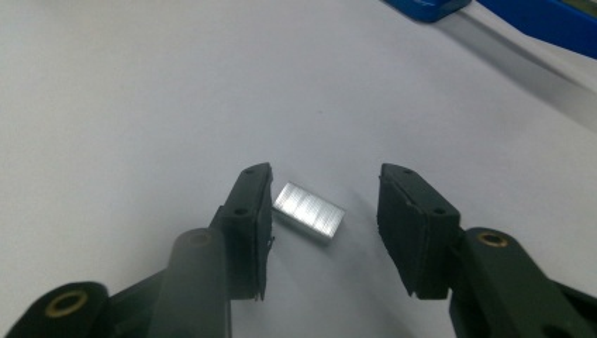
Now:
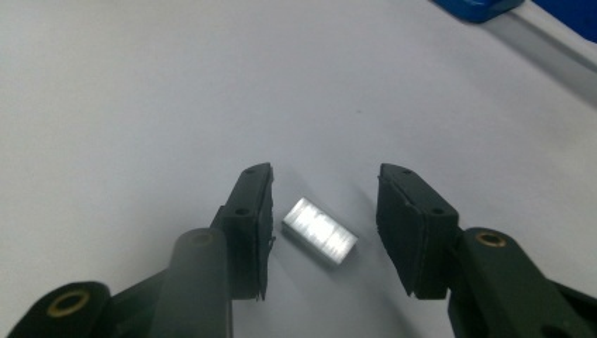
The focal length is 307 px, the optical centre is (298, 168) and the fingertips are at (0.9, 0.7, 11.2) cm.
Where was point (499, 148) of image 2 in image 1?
[455, 140]
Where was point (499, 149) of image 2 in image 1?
[455, 141]
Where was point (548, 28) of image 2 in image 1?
[493, 25]
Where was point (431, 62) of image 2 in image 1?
[389, 61]
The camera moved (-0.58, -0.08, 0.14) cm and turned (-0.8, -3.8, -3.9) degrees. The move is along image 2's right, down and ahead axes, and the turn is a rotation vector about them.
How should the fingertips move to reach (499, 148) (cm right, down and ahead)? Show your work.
Match in image 1: (455, 140)
Lens distortion: small
Without the rotation = (455, 140) rotated by (0.8, 3.8, 3.9) degrees = (484, 146)
Parallax in x = 484 - 499 = -15 px
Pixels from centre = 484 - 298 = 186 px
Depth = (focal length × move right - pixels from centre × move ahead) / parallax = (307 × (-0.58) - 186 × 0.14) / (-15) = (-178.06 - 26.04) / (-15) = -204.1 / (-15) = 13.6 cm
Right of the camera = (x - centre x) × depth / focal length = (499 - 298) × 13.6 / 307 = 8.9 cm
Down from the camera = (y - centre y) × depth / focal length = (148 - 168) × 13.6 / 307 = -0.9 cm
Offset = (right, down, depth) - fingertips = (8.9, -0.9, 13.6) - (0.9, 0.7, 11.2) = (8.0, -1.6, 2.4) cm
Would the fingertips close on that exact spot? no
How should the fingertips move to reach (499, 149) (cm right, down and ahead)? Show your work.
Match in image 1: (455, 141)
Lens distortion: small
Without the rotation = (455, 141) rotated by (0.8, 3.8, 3.9) degrees = (484, 147)
Parallax in x = 484 - 499 = -15 px
Pixels from centre = 484 - 298 = 186 px
Depth = (focal length × move right - pixels from centre × move ahead) / parallax = (307 × (-0.58) - 186 × 0.14) / (-15) = (-178.06 - 26.04) / (-15) = -204.1 / (-15) = 13.6 cm
Right of the camera = (x - centre x) × depth / focal length = (499 - 298) × 13.6 / 307 = 8.9 cm
Down from the camera = (y - centre y) × depth / focal length = (149 - 168) × 13.6 / 307 = -0.8 cm
Offset = (right, down, depth) - fingertips = (8.9, -0.8, 13.6) - (0.9, 0.7, 11.2) = (8.0, -1.5, 2.4) cm
Would the fingertips close on that exact spot? no
